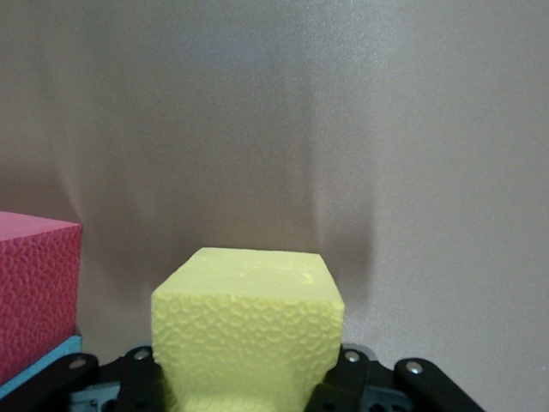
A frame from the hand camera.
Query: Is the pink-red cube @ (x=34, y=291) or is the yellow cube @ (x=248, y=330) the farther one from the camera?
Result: The pink-red cube
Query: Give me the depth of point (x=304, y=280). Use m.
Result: 0.120 m
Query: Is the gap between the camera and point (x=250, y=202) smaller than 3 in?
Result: No
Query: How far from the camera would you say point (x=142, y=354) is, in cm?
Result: 11.3 cm
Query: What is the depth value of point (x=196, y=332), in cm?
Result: 10.3 cm
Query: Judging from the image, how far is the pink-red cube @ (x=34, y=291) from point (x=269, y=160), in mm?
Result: 117 mm
